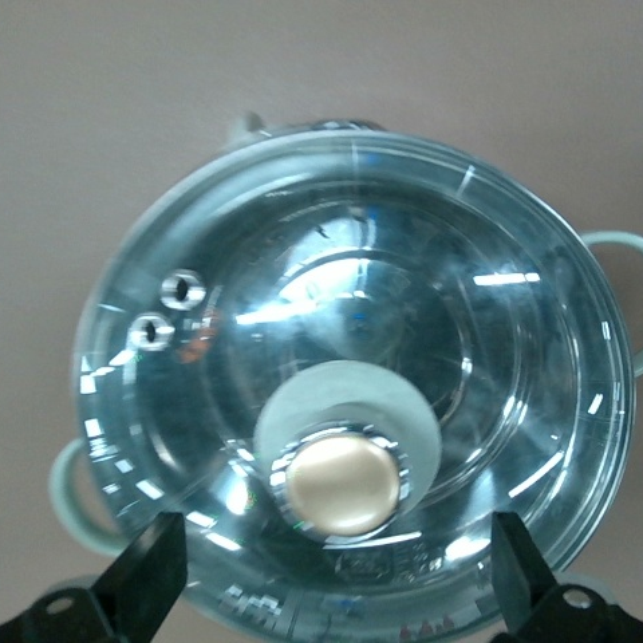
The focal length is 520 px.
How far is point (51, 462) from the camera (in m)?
0.382
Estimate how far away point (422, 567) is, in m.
0.267
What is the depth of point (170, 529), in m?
0.139
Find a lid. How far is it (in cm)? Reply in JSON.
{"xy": [458, 375], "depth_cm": 27.5}
